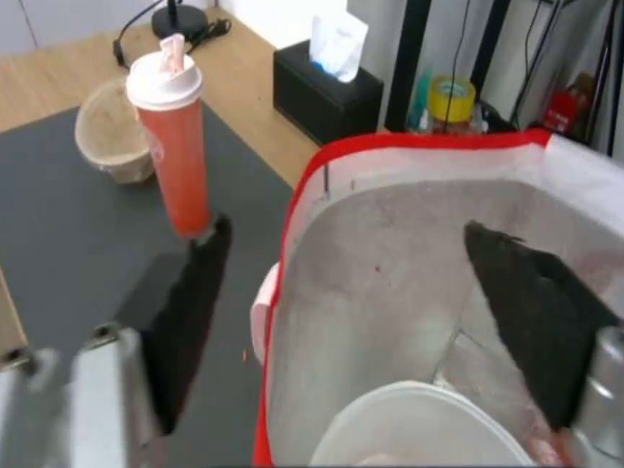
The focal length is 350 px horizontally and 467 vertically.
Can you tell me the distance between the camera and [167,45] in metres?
0.403

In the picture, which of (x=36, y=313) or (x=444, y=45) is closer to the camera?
(x=36, y=313)

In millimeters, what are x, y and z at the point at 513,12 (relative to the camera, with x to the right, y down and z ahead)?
(835, -689, 1415)

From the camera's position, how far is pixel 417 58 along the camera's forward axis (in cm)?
81.6

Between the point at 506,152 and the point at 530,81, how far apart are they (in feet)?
5.566

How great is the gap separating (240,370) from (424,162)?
31.9 centimetres

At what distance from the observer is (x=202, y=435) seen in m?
0.390

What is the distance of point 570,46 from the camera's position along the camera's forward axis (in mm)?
1935

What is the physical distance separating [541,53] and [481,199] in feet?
5.516

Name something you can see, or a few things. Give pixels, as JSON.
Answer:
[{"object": "white bowl", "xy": [418, 430]}]

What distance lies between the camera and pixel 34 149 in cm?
60.7

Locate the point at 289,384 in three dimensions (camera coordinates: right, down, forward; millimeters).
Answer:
(-14, 73, 224)

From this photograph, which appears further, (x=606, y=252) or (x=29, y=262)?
(x=29, y=262)

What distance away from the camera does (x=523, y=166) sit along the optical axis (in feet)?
0.683

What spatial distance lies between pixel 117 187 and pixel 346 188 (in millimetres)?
505

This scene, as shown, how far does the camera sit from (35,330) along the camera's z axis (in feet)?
1.448

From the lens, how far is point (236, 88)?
815 millimetres

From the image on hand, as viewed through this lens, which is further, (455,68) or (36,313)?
(455,68)
